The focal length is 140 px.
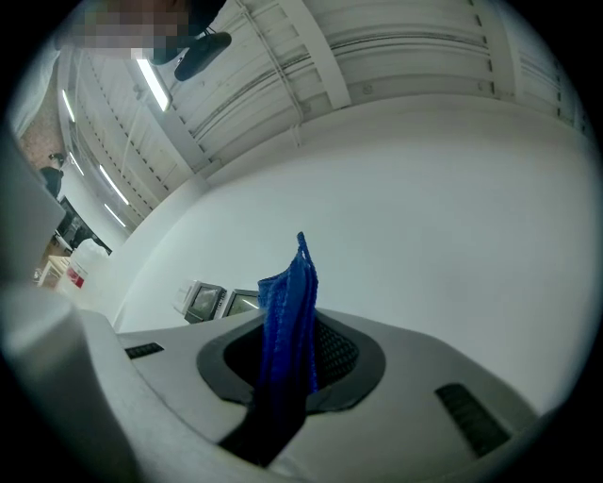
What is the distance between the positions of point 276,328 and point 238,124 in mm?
1978

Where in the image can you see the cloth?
[290,311]

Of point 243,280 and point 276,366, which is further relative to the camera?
point 243,280

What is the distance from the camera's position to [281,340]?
0.238 feet

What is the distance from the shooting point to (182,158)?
4.500ft

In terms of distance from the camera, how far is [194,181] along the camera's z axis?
4.497 ft

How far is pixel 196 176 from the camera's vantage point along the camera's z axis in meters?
1.395

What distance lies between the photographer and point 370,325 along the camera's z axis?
0.072 meters

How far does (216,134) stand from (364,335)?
222.5cm

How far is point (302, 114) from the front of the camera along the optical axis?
1.146 metres

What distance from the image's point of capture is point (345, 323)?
0.256 feet

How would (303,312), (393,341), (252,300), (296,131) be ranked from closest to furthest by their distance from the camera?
(393,341), (303,312), (252,300), (296,131)

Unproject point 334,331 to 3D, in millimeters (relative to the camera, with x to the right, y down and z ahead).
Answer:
(19, 54, 73)

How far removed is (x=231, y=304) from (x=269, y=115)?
1742mm

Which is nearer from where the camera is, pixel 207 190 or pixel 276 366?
pixel 276 366

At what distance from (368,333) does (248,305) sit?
0.172 m

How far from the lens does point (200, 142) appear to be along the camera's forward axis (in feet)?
4.925

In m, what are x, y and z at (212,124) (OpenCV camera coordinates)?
(-1.106, -1.410, 1.313)
